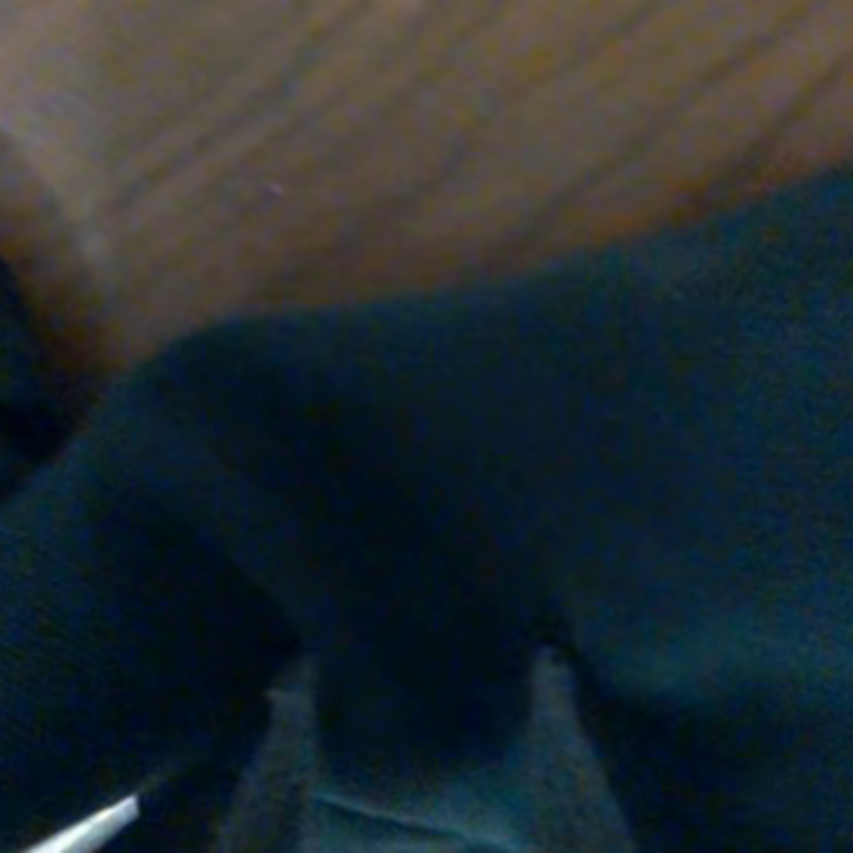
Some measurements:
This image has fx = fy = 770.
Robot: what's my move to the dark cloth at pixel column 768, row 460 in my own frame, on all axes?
Right by 5.1 centimeters / up by 1.8 centimeters / forward by 3.1 centimeters
